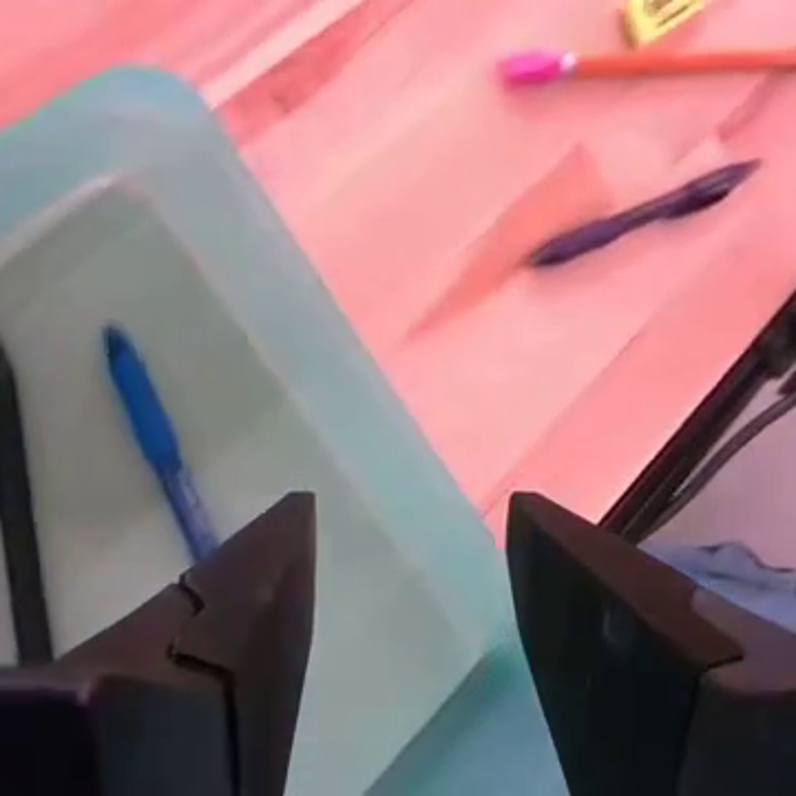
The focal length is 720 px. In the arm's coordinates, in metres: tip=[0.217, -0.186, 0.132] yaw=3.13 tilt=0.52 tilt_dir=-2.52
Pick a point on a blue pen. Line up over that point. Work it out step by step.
Blue pen: pixel (158, 445)
Where the gripper would land: (205, 442)
Offset right in the image ≈ -0.017 m
Offset up in the image ≈ 0.001 m
Image right, in the arm's axes = (cos(yaw), sin(yaw)) = (cos(3.13), sin(3.13)) = (-1.000, 0.012)
Image up, in the arm's axes = (-sin(yaw), cos(yaw)) = (-0.012, -1.000)
Move = offset right · image right + offset up · image up = -0.017 · (-1.000, 0.012) + 0.001 · (-0.012, -1.000) = (0.017, -0.001) m
Goal = tip + move = (0.217, -0.186) + (0.017, -0.001) = (0.234, -0.187) m
Length of the move = √(0.017² + (-0.001)²) = 0.017 m
Lined up before the move (within 0.02 m)? 0.017 < 0.02, so yes
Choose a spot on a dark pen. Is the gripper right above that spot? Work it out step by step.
Dark pen: pixel (12, 498)
Where the gripper would land: (205, 442)
Offset right in the image ≈ -0.061 m
Offset up in the image ≈ -0.015 m
Image right, in the arm's axes = (cos(yaw), sin(yaw)) = (cos(3.13), sin(3.13)) = (-1.000, 0.012)
Image up, in the arm's axes = (-sin(yaw), cos(yaw)) = (-0.012, -1.000)
Move = offset right · image right + offset up · image up = -0.061 · (-1.000, 0.012) + (-0.015) · (-0.012, -1.000) = (0.061, 0.014) m
Goal = tip + move = (0.217, -0.186) + (0.061, 0.014) = (0.278, -0.172) m
Length of the move = √(0.061² + 0.014²) = 0.063 m
Lined up (within 0.02 m)? 0.063 ≥ 0.02, so no
